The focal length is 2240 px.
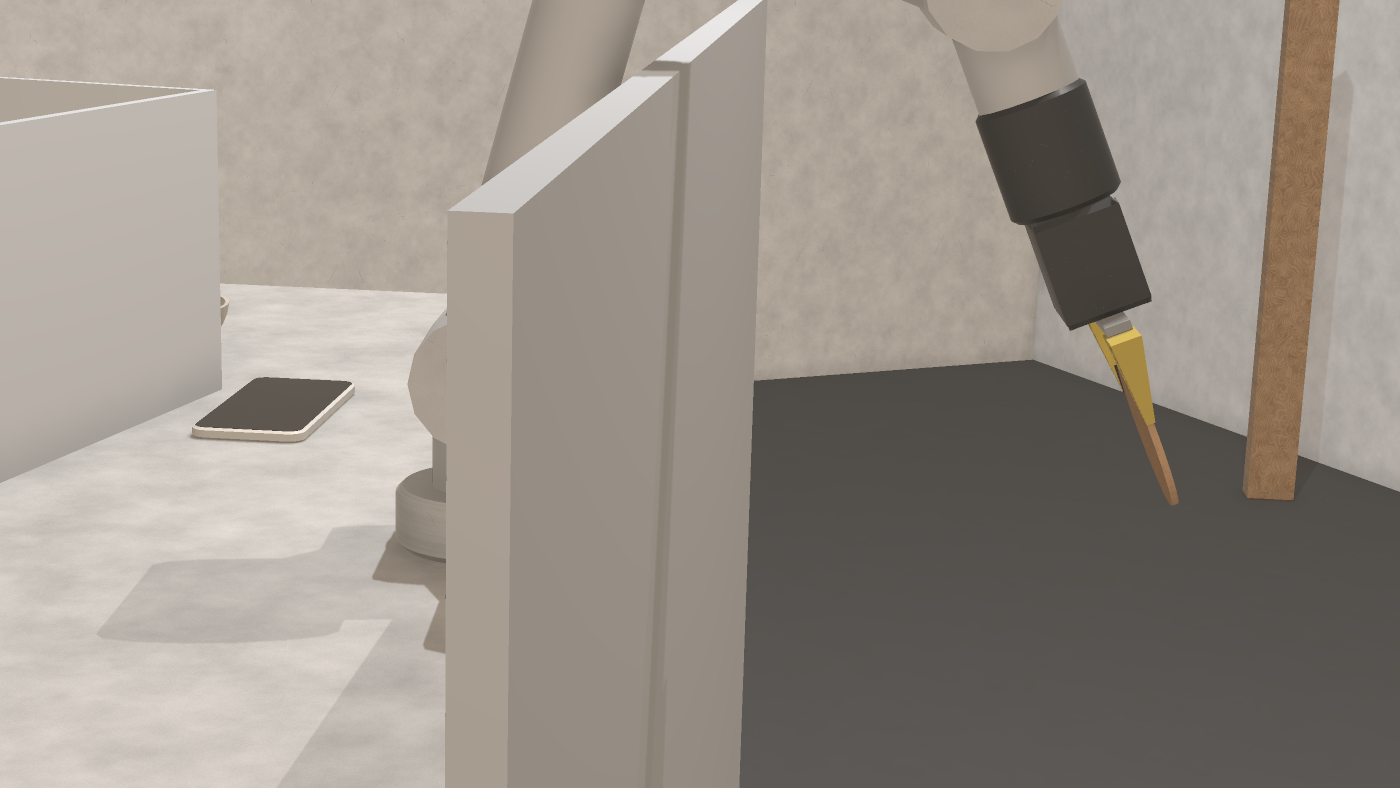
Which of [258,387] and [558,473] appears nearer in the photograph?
[558,473]

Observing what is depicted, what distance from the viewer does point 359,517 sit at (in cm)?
133.6

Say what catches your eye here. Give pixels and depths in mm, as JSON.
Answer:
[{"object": "coaster", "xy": [1153, 449], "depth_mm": 1251}]

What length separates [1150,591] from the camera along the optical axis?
12.690ft

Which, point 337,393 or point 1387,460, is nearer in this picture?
point 337,393

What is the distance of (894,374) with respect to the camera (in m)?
5.52

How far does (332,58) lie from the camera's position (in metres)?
4.79

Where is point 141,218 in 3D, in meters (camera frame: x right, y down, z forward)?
(-0.379, -0.119, 1.519)

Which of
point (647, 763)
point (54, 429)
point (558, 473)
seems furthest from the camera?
point (54, 429)

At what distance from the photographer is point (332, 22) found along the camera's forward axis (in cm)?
477.3

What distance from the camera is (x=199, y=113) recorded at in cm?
158.2

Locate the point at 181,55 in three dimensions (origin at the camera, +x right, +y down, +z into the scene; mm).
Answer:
(-1078, -704, 4651)

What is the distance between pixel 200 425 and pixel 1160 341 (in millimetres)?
4009

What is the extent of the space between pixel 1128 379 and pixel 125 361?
27.34 inches

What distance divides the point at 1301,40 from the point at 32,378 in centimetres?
332.6

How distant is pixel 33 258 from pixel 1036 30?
639 mm

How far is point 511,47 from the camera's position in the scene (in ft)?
16.27

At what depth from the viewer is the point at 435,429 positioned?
1237 mm
